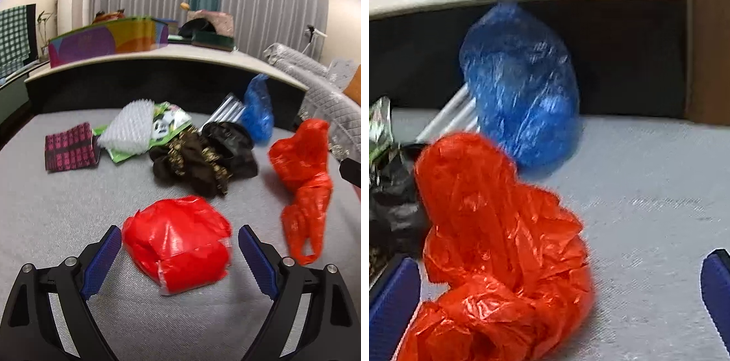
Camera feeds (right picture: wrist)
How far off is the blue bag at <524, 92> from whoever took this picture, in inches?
10.0

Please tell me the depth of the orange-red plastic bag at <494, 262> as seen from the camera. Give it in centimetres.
14.8

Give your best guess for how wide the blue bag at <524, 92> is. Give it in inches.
2.7

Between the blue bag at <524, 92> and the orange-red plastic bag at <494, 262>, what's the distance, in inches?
5.3

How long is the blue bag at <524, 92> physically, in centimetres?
11.4

